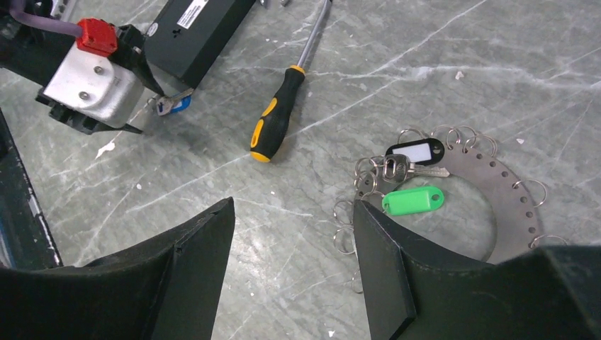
the move from the silver key at (399, 170) to the green tag at (420, 200) in camera left/right, up/down, forward/back? No need to be exact.
Answer: right: 1 inch, then down: 1 inch, then back: 1 inch
if the fingers only open to 0.4 inches, is the green tag at (420, 200) too wide for them? Reply YES or NO.
Answer: YES
Is it left or right that the black tag at (424, 150) needs to move in order to be horizontally centred in the image?
Answer: left
